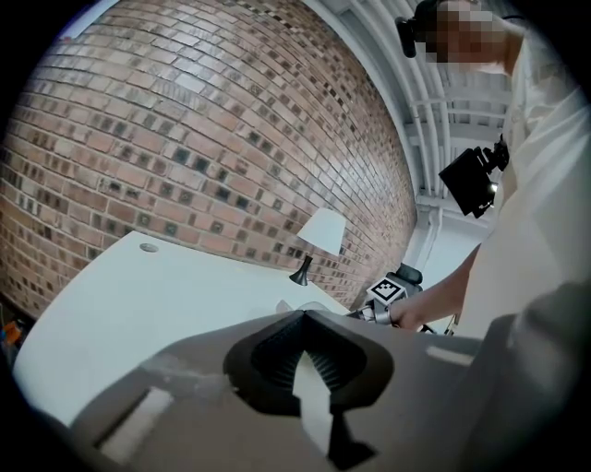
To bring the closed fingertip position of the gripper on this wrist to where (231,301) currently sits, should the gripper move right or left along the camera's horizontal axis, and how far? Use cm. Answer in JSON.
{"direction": "left", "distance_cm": 16.5}

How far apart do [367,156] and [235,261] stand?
1.041 m

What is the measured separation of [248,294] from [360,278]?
125.8cm

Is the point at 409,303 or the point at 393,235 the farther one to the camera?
the point at 393,235

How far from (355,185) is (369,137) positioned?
0.397 meters

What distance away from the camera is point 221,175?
41.8cm

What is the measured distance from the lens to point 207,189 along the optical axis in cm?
40.5

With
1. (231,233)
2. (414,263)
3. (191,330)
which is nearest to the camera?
(191,330)

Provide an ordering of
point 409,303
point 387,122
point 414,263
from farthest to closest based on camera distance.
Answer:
point 414,263 > point 387,122 > point 409,303

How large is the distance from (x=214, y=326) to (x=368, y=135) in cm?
125.0

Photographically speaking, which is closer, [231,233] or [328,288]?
[231,233]

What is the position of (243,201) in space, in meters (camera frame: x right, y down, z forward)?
(-0.202, -0.137, 0.491)

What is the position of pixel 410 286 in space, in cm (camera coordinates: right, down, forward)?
(121.4, 52.1, 121.7)

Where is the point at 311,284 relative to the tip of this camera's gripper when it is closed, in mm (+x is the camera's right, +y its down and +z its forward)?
(62, 180, 567)

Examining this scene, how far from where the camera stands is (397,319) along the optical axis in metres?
0.221

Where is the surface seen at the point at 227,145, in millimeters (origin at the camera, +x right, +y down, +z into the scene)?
(-238, -318, 394)

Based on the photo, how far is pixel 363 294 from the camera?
1553mm

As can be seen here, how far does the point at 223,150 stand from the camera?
395 millimetres

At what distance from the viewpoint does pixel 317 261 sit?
2.729 ft

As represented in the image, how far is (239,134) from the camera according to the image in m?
0.402

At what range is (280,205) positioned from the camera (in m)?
0.585

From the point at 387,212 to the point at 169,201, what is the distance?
5.325 feet

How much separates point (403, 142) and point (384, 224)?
942mm

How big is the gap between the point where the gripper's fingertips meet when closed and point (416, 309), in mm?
265

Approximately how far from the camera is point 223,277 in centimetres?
37.6

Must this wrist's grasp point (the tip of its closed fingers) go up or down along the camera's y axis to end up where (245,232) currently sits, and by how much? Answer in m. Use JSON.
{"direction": "up", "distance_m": 0.074}

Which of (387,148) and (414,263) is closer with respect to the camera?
(387,148)
